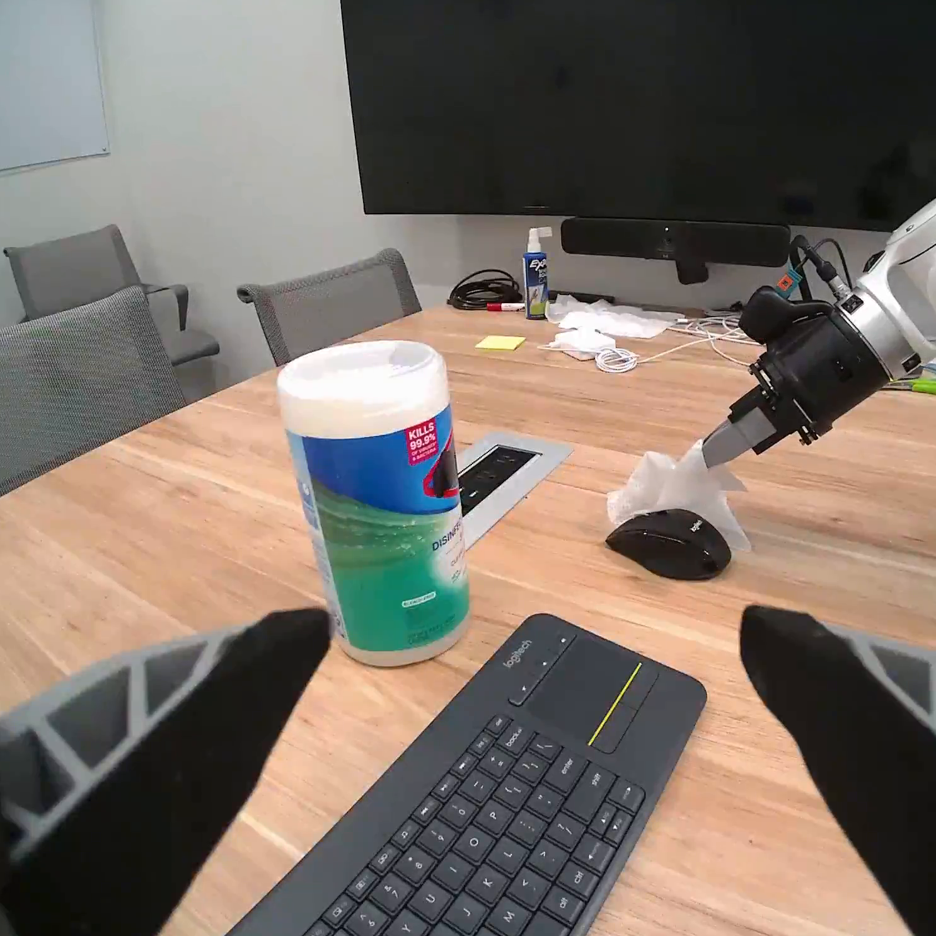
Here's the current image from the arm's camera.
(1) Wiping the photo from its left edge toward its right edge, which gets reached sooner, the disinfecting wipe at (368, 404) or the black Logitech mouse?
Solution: the disinfecting wipe
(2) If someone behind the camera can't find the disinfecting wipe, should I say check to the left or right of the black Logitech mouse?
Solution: left
